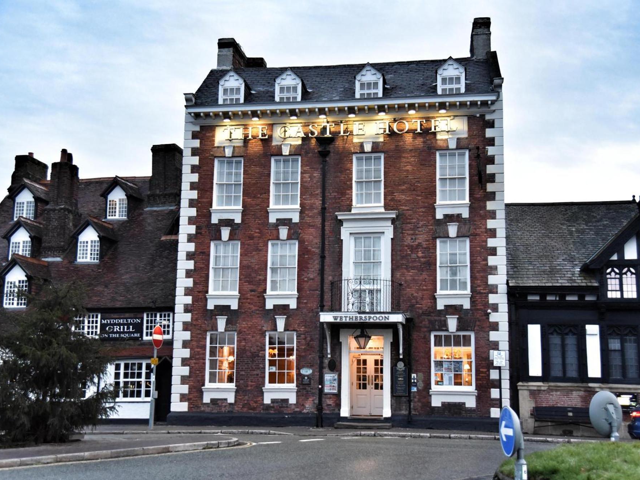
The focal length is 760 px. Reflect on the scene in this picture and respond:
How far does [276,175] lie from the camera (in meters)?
26.8

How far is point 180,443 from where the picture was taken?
1761 centimetres

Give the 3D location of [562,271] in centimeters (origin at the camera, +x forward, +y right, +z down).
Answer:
(2526, 807, 106)

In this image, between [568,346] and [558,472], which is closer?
[558,472]

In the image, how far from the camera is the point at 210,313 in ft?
86.0

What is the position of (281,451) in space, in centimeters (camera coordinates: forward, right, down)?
(1638, -82, 457)

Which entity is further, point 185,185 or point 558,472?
point 185,185

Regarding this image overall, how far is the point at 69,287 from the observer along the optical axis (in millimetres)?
18763

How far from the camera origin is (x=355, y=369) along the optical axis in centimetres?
2553

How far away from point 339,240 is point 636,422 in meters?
11.3

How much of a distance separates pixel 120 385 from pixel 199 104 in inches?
422

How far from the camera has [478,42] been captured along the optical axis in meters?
28.5

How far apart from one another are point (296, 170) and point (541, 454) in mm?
16077

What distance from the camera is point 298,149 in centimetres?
2677

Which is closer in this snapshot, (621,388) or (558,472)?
(558,472)

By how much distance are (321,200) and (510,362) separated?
27.3 feet

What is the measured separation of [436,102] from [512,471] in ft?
53.7

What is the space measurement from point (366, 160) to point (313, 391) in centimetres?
810

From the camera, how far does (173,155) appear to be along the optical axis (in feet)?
107

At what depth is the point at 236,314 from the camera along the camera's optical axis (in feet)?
85.6

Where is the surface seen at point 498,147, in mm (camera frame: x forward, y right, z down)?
(25395, 5996, -3101)
